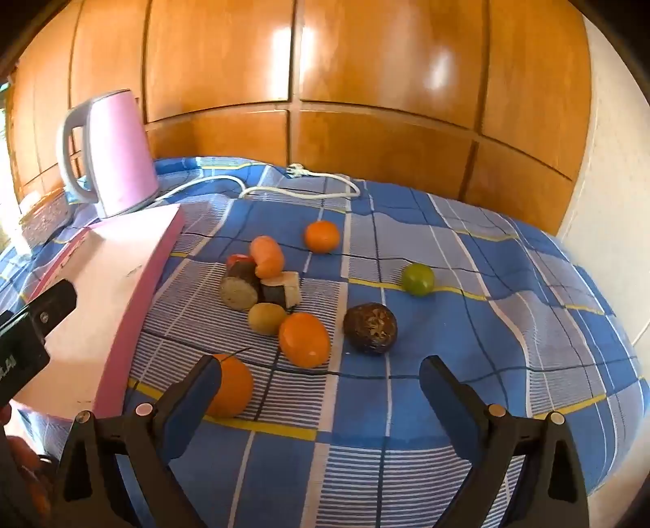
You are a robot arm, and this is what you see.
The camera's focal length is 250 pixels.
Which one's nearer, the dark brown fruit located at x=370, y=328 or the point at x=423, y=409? point at x=423, y=409
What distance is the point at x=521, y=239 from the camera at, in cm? 35.6
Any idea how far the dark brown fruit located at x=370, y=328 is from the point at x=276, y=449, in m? 0.103
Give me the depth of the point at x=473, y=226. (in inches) 14.8
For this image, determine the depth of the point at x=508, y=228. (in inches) 14.8
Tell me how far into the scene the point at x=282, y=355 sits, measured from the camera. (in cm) 17.2
